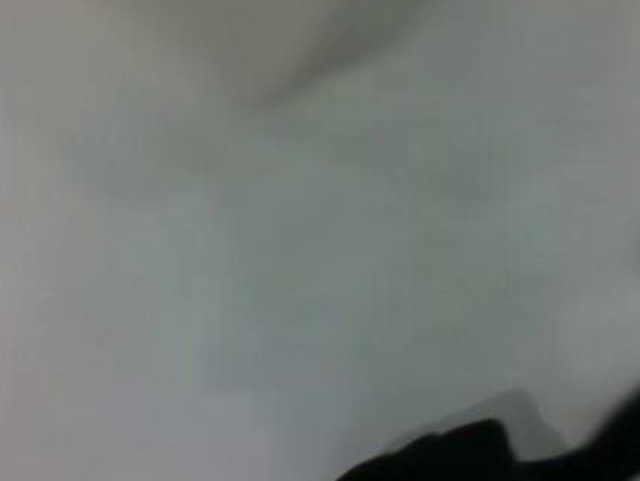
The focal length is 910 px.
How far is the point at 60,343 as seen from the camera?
237 millimetres

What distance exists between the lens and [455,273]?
22.9 centimetres

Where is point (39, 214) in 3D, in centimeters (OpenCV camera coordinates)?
(-7.1, -0.7, 23.7)

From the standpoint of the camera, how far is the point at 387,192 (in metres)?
0.232

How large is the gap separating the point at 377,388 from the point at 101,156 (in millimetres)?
91

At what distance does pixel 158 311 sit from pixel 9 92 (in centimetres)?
6.7

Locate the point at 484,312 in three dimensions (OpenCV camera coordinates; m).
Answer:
(0.041, 0.018, 0.228)

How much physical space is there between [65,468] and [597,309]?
0.460 ft

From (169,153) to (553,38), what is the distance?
4.02 inches

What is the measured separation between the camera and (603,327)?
0.223m

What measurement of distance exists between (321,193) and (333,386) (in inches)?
1.92

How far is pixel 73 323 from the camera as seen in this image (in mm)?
237

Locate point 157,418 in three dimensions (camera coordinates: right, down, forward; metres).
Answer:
(-0.041, 0.045, 0.234)

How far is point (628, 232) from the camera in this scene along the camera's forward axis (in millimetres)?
225

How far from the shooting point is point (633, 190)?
22.5cm

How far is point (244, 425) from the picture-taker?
23.0 cm

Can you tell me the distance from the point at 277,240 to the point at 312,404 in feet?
0.139

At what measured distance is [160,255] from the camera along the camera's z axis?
0.235 m
